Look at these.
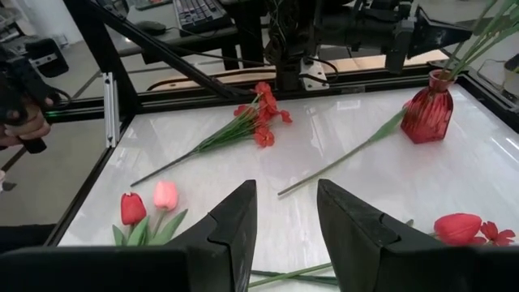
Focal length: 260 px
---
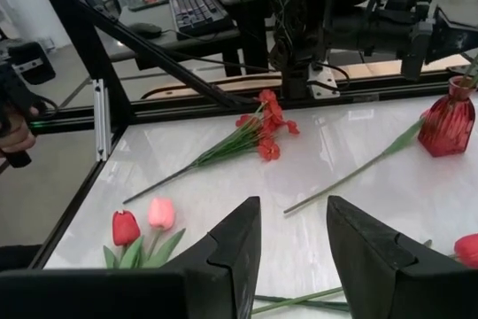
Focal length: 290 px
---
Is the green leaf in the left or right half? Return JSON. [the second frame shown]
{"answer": "left"}

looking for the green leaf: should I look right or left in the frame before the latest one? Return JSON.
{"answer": "left"}

